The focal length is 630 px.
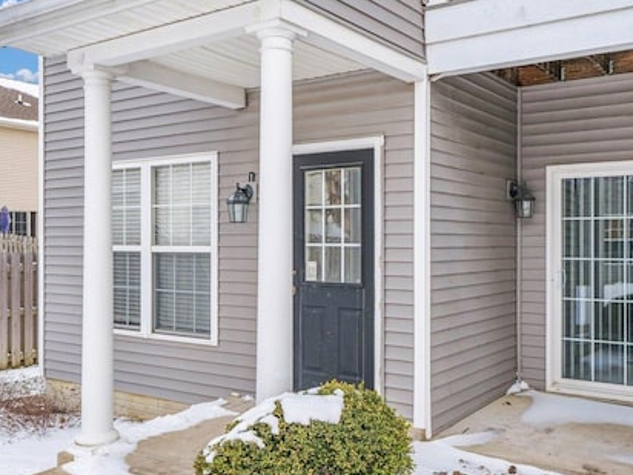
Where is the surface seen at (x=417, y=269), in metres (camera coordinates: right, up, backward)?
(0.71, -0.23, -4.41)

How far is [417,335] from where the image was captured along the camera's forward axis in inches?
174

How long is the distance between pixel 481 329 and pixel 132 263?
342 centimetres

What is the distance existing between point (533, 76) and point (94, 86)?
3.44 metres

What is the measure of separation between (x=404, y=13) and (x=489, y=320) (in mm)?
2541

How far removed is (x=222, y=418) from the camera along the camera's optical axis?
4.90 meters

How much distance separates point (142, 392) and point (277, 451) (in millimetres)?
4197

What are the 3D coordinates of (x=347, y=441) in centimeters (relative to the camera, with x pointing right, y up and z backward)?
(13, -85, -264)

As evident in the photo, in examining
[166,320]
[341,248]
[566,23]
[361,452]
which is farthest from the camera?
[166,320]

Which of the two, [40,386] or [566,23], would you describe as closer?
[566,23]

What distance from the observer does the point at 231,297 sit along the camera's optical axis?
569cm

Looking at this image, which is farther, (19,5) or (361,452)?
(19,5)

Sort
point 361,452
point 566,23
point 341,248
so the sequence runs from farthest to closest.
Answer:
point 341,248
point 566,23
point 361,452

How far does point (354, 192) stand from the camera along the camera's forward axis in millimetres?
4855

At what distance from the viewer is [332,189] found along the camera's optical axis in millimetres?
5012

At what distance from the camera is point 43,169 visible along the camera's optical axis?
723cm

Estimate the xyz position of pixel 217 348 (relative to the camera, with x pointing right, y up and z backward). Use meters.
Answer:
(-0.88, -0.99, -5.80)

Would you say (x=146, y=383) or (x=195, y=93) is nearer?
(x=195, y=93)

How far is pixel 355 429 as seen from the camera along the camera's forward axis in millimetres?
2706

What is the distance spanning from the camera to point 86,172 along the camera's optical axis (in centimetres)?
439

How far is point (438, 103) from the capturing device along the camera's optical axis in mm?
4513

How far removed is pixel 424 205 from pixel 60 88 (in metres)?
4.68

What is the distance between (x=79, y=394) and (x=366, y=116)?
4358 mm
